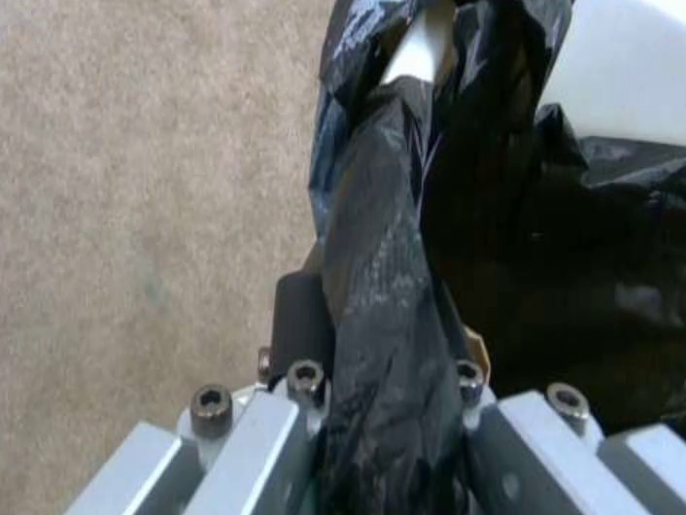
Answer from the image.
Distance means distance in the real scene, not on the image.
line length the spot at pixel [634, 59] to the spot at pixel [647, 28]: 9 millimetres
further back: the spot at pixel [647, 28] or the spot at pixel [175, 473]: The spot at pixel [647, 28]
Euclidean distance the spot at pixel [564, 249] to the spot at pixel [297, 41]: 548 millimetres
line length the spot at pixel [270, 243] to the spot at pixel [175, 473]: 476 millimetres
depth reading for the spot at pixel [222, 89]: 584 millimetres
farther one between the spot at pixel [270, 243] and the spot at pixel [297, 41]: The spot at pixel [297, 41]
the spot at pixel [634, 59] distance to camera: 178 millimetres
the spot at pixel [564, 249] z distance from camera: 200 millimetres
